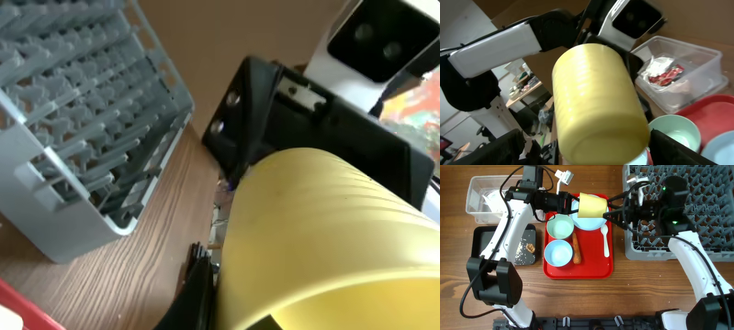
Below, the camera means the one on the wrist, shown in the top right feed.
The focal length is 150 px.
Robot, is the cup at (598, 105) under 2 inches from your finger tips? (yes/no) Yes.
